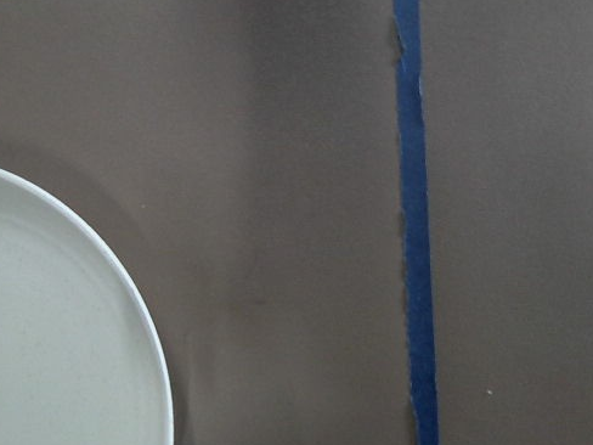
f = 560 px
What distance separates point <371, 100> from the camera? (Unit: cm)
22.6 centimetres.
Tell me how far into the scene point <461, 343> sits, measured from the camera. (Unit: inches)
8.6 inches.
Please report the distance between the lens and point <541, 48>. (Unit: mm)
223 millimetres.
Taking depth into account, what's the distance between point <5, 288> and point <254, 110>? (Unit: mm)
128 millimetres.
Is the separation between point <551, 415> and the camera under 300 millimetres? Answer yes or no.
Yes.
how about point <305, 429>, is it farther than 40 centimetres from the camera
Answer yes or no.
No.
